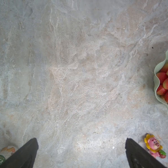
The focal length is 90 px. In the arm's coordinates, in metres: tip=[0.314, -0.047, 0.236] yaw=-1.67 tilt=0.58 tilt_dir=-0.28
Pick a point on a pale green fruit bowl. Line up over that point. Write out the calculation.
Pale green fruit bowl: at (161, 63)
Spot straight below the gripper: (73, 111)
Gap right in the picture ≈ 0.284 m
Gap up in the picture ≈ 0.146 m
Picture right, in the arm's axes = (cos(yaw), sin(yaw)) = (cos(-1.67), sin(-1.67)) = (-0.099, -0.995)
Picture up, in the arm's axes = (-sin(yaw), cos(yaw)) = (0.995, -0.099)
Move = gap right × picture right + gap up × picture up = 0.284 × (-0.099, -0.995) + 0.146 × (0.995, -0.099) = (0.117, -0.297) m
New position = tip + move = (0.314, -0.047) + (0.117, -0.297) = (0.431, -0.344) m
Length of the move = √(0.117² + (-0.297)²) = 0.319 m
Lined up before the move (within 0.02 m)? 0.319 ≥ 0.02, so no
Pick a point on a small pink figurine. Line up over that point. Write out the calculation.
Small pink figurine: at (154, 146)
Spot straight below the gripper: (73, 111)
Gap right in the picture ≈ 0.275 m
Gap up in the picture ≈ -0.111 m
Picture right, in the arm's axes = (cos(yaw), sin(yaw)) = (cos(-1.67), sin(-1.67)) = (-0.099, -0.995)
Picture up, in the arm's axes = (-sin(yaw), cos(yaw)) = (0.995, -0.099)
Move = gap right × picture right + gap up × picture up = 0.275 × (-0.099, -0.995) + (-0.111) × (0.995, -0.099) = (-0.138, -0.263) m
New position = tip + move = (0.314, -0.047) + (-0.138, -0.263) = (0.176, -0.310) m
Length of the move = √((-0.138)² + (-0.263)²) = 0.297 m
Lined up before the move (within 0.02 m)? 0.297 ≥ 0.02, so no
